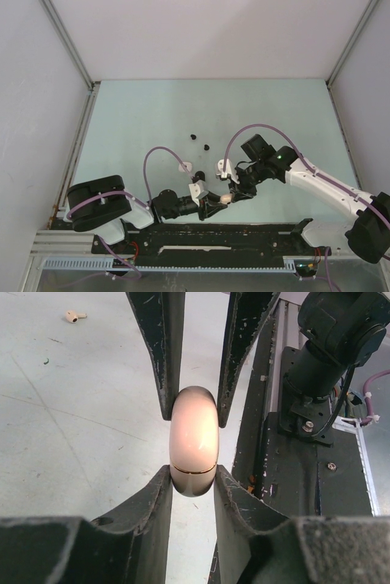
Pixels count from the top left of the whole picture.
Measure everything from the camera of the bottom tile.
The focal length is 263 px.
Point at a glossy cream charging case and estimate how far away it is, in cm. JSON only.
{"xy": [195, 441], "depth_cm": 11.1}
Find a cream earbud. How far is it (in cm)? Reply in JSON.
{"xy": [74, 316], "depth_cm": 38.0}
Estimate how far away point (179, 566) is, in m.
0.21
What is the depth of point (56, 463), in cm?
24.0
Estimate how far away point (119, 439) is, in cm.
27.0
